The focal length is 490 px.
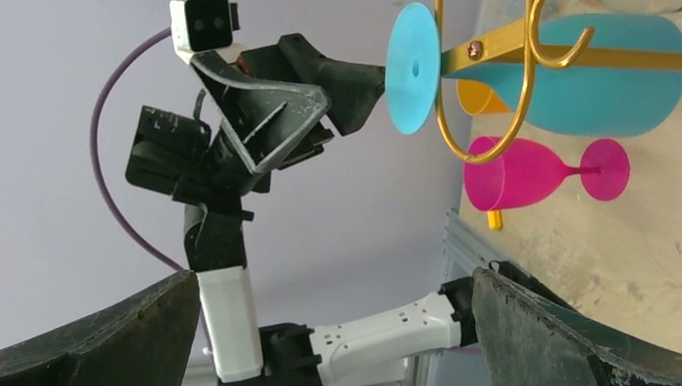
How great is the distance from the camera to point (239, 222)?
0.461 meters

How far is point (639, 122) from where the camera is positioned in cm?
30.2

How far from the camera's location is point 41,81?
715 millimetres

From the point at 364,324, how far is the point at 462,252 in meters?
0.344

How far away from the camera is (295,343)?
625 mm

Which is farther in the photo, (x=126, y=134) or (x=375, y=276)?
(x=375, y=276)

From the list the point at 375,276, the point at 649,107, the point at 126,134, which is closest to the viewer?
the point at 649,107

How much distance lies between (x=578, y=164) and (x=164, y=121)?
49.9cm

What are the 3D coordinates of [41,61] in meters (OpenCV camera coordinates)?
(-0.440, -0.193, 0.706)

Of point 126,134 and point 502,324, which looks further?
point 126,134

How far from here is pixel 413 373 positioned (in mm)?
1217

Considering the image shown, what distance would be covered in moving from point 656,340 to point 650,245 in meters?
0.102

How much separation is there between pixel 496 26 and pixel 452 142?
0.585 meters

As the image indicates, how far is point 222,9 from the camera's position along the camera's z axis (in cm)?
39.6

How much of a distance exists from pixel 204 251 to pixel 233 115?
0.171 metres

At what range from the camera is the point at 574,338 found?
0.288 ft

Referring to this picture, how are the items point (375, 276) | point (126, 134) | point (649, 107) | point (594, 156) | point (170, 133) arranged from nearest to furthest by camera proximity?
point (649, 107), point (170, 133), point (594, 156), point (126, 134), point (375, 276)

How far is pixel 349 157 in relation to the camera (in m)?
0.868

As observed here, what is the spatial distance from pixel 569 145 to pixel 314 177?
41.9cm

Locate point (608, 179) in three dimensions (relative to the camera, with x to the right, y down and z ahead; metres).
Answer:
(0.315, -0.016, 0.568)

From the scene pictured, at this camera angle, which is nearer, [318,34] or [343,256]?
[318,34]

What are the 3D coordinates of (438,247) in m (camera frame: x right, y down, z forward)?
(0.195, 0.109, 0.977)

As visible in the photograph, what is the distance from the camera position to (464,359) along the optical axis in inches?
36.53
